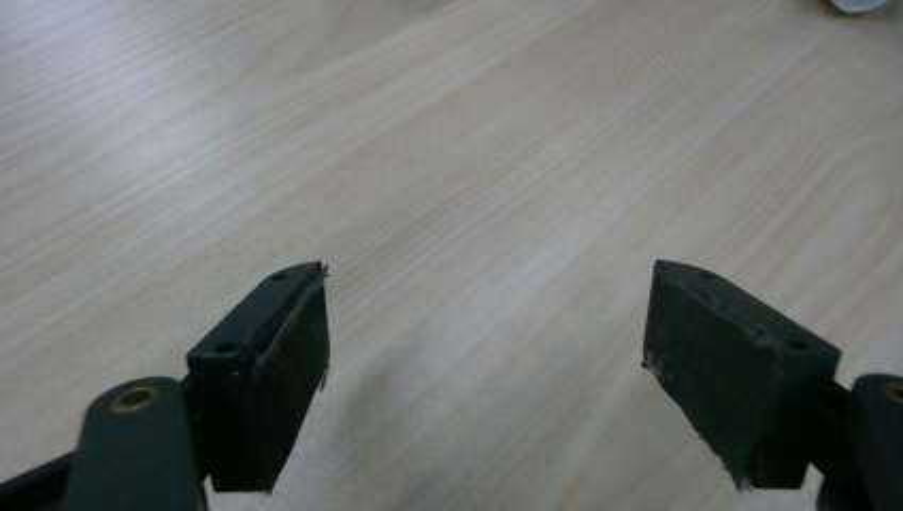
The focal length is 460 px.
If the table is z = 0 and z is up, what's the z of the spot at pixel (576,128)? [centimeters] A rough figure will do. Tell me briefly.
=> It's 0 cm up.
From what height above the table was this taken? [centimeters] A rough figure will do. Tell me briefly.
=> The camera is at 12 cm.
